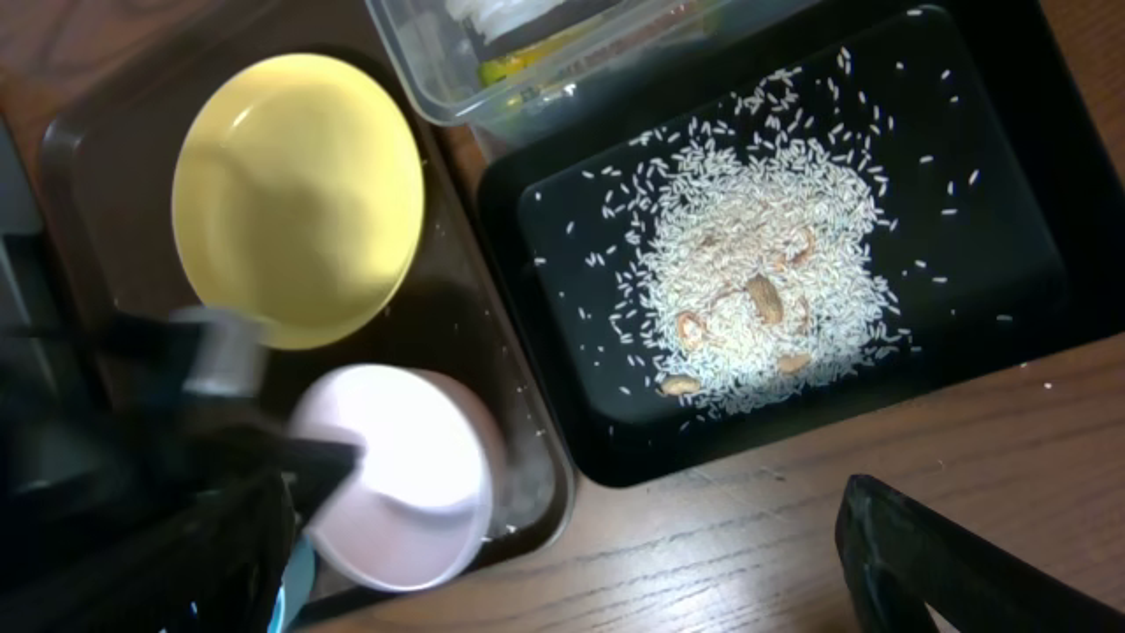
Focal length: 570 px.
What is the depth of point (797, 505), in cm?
31.2
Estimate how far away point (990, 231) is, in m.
0.28
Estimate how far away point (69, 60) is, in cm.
42.9
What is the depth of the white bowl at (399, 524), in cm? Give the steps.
Actual size: about 12.0 cm
Opposite edges: (398, 368), (398, 589)
Size in pixels = 589 - 368 = 221 px
Depth = focal length * actual size / size in pixels = 570 * 12.0 / 221 = 31.0 cm
